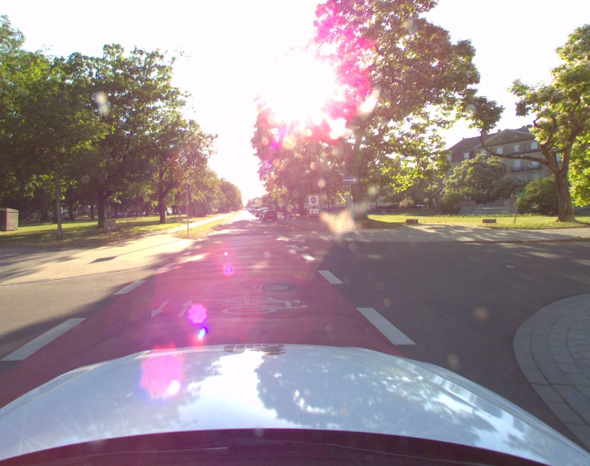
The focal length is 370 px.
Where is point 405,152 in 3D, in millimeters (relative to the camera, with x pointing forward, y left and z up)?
(28574, -8004, 5940)

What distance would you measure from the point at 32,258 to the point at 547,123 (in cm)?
2536

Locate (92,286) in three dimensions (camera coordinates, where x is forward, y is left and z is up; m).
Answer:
(7.47, 4.30, -1.11)

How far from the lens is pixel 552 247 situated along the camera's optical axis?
13.1 m

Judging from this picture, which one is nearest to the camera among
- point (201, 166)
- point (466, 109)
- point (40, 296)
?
point (40, 296)

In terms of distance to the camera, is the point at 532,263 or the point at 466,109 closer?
the point at 532,263

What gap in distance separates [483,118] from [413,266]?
17.0 m

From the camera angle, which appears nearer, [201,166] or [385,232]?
[385,232]

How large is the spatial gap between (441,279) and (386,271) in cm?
116

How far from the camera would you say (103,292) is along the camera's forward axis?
6.76m

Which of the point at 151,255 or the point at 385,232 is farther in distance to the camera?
the point at 385,232

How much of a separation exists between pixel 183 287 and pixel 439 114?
1050 inches

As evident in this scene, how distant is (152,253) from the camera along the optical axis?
1319 cm

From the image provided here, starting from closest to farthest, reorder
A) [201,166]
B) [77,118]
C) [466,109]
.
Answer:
[77,118] → [466,109] → [201,166]

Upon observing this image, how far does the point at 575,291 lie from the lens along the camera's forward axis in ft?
23.5

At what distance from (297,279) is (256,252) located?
17.1ft

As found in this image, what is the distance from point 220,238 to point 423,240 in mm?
10273

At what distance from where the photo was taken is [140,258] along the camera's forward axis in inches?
477

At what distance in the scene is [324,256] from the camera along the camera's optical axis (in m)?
11.2

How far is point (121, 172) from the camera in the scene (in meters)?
26.4

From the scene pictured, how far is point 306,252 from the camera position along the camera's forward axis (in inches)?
478

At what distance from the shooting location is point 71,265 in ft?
33.8

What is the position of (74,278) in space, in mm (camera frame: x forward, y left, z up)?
(8704, 5495, -1135)
